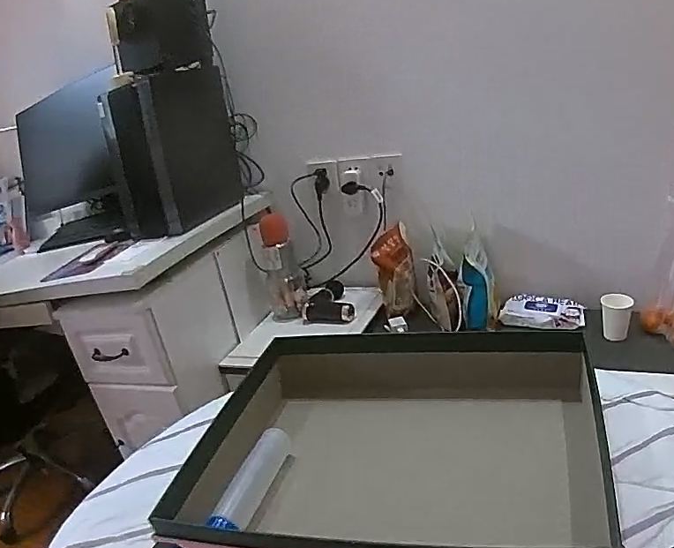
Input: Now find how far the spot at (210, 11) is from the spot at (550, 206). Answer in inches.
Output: 39.2 inches.
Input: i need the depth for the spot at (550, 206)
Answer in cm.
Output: 117.2 centimeters.
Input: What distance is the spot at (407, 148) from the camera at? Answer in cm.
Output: 127.0 centimeters.
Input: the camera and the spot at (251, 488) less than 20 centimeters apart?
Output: No.
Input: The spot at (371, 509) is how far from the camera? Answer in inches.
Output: 13.7 inches.
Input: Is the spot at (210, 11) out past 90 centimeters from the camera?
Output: Yes.
